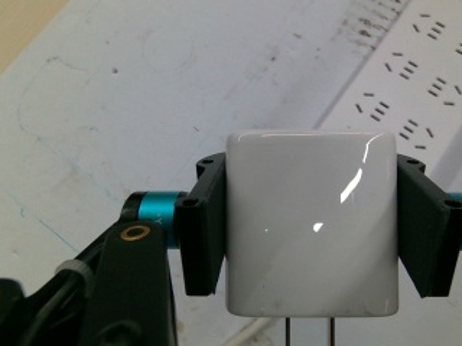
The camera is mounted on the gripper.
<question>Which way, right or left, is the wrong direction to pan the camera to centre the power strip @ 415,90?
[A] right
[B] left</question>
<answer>B</answer>
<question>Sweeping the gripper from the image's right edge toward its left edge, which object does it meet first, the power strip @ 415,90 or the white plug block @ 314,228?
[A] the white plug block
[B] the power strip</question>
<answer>B</answer>
